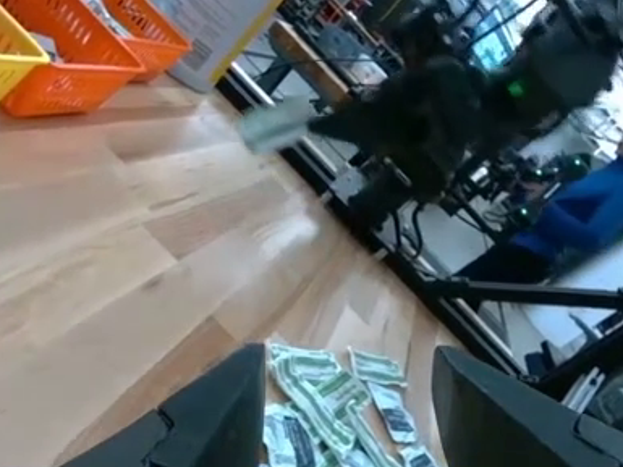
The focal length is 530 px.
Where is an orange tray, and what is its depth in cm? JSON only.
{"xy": [72, 84], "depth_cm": 36.4}
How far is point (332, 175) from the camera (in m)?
0.75
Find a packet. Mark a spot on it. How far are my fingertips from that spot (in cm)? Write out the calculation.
Where the fingertips would meet: pixel (348, 374), depth ≈ 11.0 cm
Packet: pixel (398, 420), depth ≈ 45.5 cm
Forward = object depth - fingertip depth = 45.5 - 11.0 = 34.5 cm
Right of the fingertips ≈ 7.6 cm
Down from the fingertips ≈ 10.1 cm
Straight-line distance = √(forward² + right² + down²) = √(34.5² + 7.6² + 10.1²) = 36.7 cm
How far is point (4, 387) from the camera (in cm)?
22.6
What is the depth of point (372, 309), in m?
0.59
